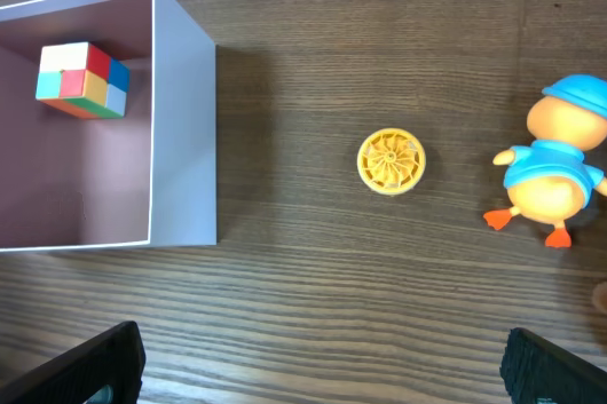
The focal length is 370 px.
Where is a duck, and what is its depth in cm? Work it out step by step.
Position in the image: (551, 182)
Opposite edges: (545, 224), (569, 76)
Size in pixels = √((569 − 545)² + (224 − 76)²) = 150 px
Real size ≈ 10.2 cm
Depth = focal length × real size / size in pixels = 370 × 10.2 / 150 = 25.2 cm
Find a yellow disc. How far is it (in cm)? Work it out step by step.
Position in the image: (391, 160)
Opposite edges: (367, 185), (415, 137)
Size in pixels = √((415 − 367)² + (185 − 137)²) = 68 px
Real size ≈ 5.1 cm
Depth = focal length × real size / size in pixels = 370 × 5.1 / 68 = 27.7 cm
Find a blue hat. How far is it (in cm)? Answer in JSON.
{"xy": [589, 92], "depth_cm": 23.9}
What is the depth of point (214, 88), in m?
0.343
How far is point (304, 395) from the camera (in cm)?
30.0
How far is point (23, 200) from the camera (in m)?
0.324
